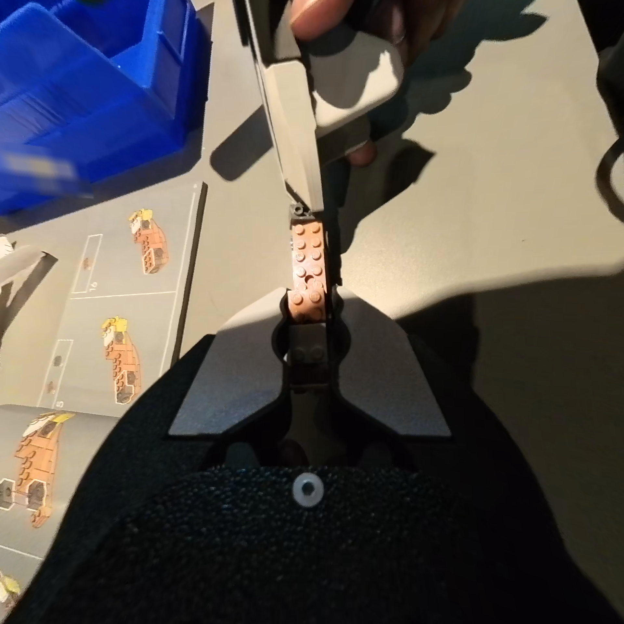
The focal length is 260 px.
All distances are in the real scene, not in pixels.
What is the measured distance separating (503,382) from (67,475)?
21.9cm

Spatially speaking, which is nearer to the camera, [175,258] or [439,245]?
[439,245]

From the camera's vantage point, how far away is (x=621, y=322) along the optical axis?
110mm

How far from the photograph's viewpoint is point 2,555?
0.139 m

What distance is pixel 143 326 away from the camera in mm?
191

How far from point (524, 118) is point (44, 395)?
373 mm

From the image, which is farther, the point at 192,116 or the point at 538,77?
the point at 192,116

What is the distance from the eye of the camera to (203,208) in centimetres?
20.7

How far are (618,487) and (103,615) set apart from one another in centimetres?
15.9

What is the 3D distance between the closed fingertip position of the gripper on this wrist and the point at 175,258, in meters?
0.121

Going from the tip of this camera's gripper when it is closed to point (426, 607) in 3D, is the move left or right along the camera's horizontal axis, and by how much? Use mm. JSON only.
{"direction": "right", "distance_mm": 17}

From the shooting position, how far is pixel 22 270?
0.264 m

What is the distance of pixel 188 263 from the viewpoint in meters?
0.192

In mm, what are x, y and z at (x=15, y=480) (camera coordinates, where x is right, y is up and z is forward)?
(-158, -90, 140)

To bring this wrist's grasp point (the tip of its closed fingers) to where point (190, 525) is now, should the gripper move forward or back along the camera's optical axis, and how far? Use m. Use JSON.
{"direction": "back", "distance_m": 0.098}

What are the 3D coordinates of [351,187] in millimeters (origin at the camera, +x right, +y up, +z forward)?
(26, 80, 169)

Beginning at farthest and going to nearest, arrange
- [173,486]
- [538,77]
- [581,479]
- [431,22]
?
[538,77] > [431,22] > [581,479] > [173,486]

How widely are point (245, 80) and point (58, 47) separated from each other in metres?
0.128

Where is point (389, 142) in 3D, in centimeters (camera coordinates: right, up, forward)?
(5.0, 11.0, 16.9)

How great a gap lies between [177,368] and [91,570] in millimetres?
46

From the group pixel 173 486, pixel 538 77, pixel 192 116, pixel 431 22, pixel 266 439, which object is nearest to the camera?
pixel 173 486

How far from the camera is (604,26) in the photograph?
146mm

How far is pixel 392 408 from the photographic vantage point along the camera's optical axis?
68mm

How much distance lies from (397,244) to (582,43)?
149 millimetres

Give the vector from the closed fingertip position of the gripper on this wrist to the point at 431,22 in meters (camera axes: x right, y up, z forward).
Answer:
(0.059, 0.129, -0.016)

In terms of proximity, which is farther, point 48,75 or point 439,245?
point 48,75

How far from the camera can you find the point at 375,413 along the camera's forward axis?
6.7 centimetres
